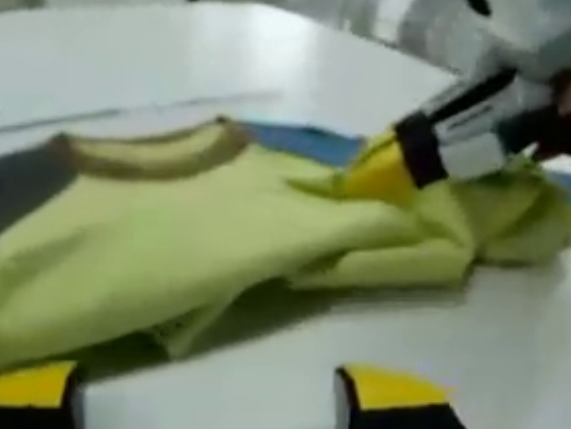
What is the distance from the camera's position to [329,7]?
2.385 m

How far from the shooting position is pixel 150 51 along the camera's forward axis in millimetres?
477

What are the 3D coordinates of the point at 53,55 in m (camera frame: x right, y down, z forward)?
(-0.263, -0.185, 0.420)

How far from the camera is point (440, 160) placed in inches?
8.30

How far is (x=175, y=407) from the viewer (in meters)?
0.123

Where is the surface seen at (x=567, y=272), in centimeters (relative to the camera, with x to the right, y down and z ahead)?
(18.7, 4.0, 23.6)

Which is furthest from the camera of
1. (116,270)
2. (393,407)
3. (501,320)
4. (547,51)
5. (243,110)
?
(243,110)

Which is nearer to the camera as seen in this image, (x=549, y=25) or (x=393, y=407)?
(x=393, y=407)

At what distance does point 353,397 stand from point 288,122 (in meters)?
0.277

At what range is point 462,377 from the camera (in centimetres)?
15.6

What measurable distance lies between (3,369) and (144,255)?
2.61 inches

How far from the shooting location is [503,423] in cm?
13.8

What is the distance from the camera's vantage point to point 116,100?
32.7 cm

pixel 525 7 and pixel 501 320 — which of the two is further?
pixel 501 320

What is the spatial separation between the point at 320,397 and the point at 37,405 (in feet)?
0.305

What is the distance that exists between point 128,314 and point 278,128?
22.1 centimetres

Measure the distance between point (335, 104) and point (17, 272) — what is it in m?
0.349

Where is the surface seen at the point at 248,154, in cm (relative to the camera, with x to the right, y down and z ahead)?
(-2.4, -3.8, 27.4)

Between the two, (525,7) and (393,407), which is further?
(525,7)

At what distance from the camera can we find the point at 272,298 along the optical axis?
0.175 metres

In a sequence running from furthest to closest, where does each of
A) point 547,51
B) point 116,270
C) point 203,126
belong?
point 203,126 > point 547,51 > point 116,270

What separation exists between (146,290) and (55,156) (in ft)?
0.441

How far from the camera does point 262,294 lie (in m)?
0.176
